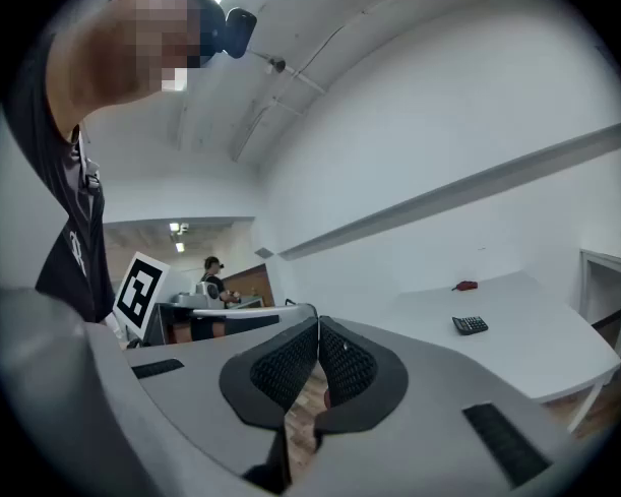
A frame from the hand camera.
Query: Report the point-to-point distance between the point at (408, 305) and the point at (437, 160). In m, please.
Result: Roughly 0.90 meters.
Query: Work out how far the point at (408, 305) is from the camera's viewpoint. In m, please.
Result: Roughly 0.83 meters.
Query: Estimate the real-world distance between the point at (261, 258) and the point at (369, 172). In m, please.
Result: Roughly 1.68 meters.
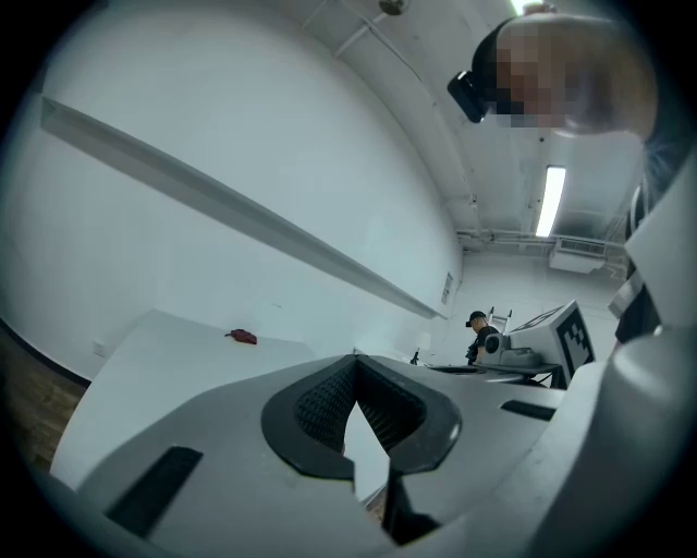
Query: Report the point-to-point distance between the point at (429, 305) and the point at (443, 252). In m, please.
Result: Roughly 0.84 meters.
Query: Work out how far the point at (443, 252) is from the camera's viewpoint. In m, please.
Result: Roughly 2.22 meters.
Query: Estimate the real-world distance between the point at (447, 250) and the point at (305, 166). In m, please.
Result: Roughly 2.35 meters.
